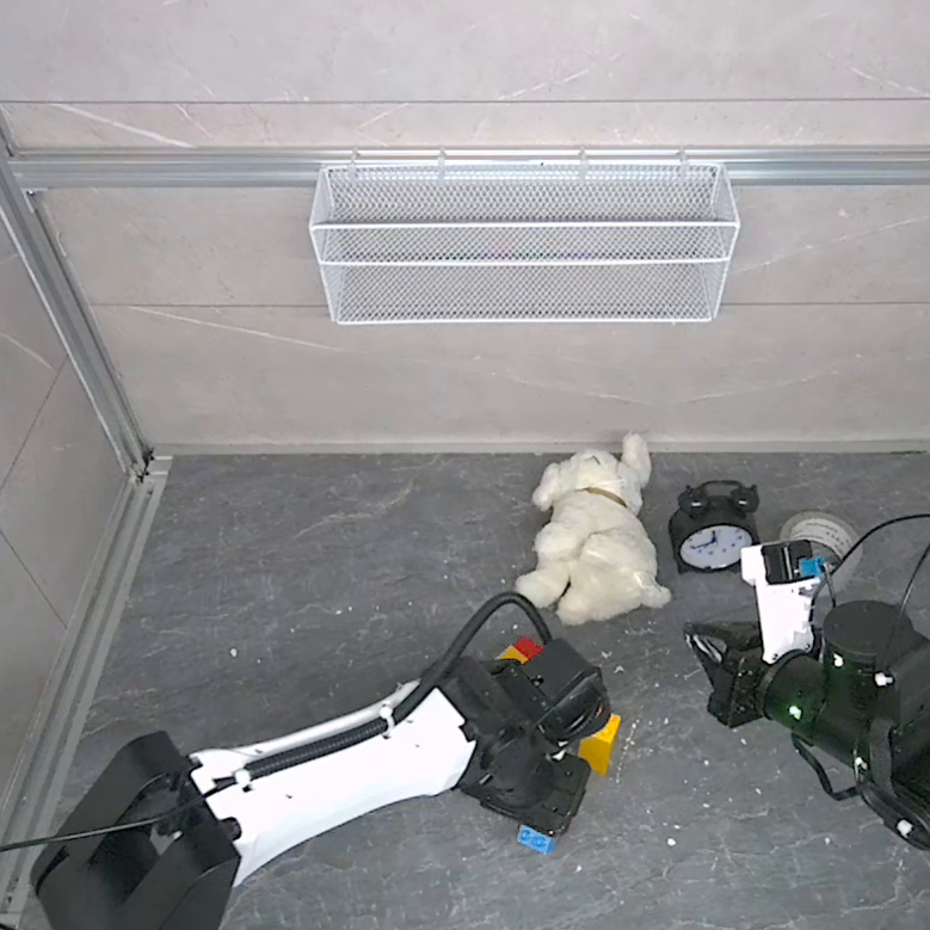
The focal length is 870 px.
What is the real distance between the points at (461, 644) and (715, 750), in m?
0.44
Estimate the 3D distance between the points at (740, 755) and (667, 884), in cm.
16.6
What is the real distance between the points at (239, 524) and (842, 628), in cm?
81.3
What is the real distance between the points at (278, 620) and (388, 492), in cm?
23.6
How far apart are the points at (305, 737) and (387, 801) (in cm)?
7.5
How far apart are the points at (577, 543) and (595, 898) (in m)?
0.37
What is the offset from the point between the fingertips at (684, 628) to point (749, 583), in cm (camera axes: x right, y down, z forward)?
3.5, -4.5, -7.9
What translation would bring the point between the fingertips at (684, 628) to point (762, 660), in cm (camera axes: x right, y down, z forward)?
4.1, 1.4, -9.5
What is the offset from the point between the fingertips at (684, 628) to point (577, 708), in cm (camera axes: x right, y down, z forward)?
-10.2, 5.1, -9.2
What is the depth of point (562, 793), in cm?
73.8
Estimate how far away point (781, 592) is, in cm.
67.0
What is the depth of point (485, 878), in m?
0.86
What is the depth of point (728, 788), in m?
0.92
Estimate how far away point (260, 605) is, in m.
1.07
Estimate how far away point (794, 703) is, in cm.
65.0
